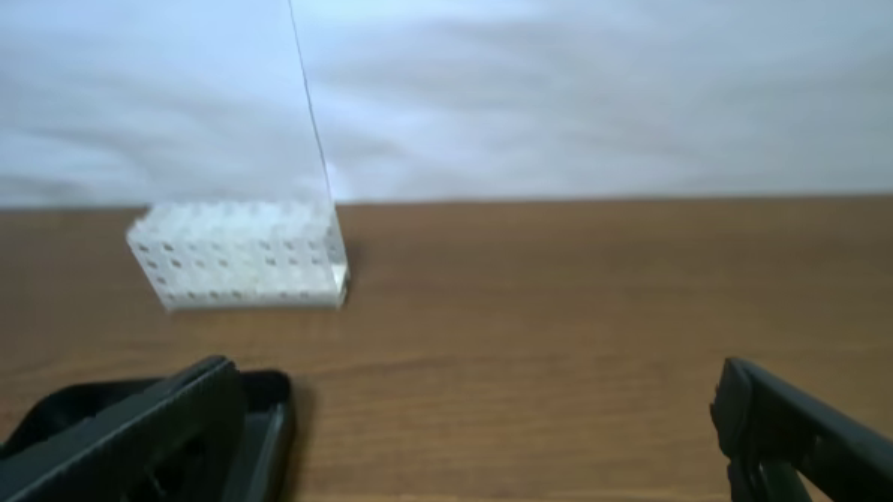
Query: What's the distance from my viewpoint to the white perforated plastic rack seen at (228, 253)? A rough figure will do.
Result: That's 45cm.
Query: For the next grasp on the white perforated plastic rack, shift left or shift right?
Result: Left!
